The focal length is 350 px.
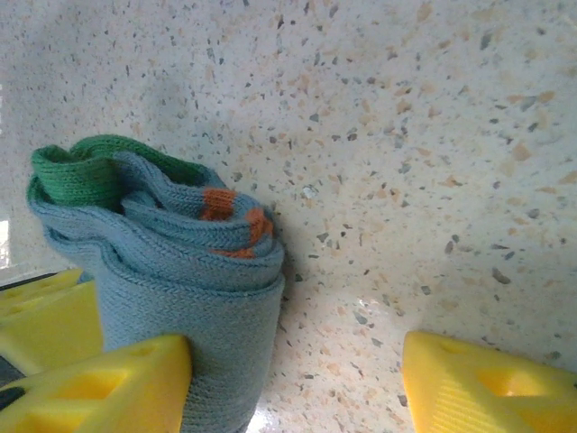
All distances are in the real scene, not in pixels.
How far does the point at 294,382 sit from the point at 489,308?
7.4cm

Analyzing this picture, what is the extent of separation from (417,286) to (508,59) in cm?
5.3

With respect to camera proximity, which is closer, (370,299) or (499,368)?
(499,368)

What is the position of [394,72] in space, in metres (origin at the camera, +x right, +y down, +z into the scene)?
(0.024, -0.034, 0.080)

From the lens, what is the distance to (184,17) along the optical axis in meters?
0.120

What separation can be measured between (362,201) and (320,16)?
0.048 metres

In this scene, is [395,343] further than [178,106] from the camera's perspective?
No

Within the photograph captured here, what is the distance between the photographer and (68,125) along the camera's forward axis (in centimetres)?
20.2

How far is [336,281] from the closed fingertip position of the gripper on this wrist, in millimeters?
23

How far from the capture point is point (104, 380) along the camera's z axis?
0.071 m

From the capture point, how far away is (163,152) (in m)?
0.146

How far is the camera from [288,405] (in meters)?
0.130

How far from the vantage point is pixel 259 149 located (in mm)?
112

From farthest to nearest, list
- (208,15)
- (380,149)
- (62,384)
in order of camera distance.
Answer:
1. (208,15)
2. (380,149)
3. (62,384)

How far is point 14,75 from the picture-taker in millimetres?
240

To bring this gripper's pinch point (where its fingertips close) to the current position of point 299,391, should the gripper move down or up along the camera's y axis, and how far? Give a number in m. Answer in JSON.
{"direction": "down", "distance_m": 0.026}

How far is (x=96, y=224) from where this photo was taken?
94mm

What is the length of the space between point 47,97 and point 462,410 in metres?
0.257

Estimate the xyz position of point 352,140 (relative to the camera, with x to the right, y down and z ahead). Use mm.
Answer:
(16, -20, 90)

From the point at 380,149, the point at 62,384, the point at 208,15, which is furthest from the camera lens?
the point at 208,15

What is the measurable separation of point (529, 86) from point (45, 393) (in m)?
0.105

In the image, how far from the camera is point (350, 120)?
9.0cm

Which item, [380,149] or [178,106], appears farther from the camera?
[178,106]

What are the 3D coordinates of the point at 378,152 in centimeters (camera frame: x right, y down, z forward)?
(2.2, -1.7, 8.7)

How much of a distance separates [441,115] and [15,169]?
1.095 feet

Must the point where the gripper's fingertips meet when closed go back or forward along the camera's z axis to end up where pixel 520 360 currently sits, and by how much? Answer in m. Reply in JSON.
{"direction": "back", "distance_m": 0.021}

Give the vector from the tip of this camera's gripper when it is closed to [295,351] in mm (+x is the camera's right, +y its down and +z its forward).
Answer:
(0, 10, 28)
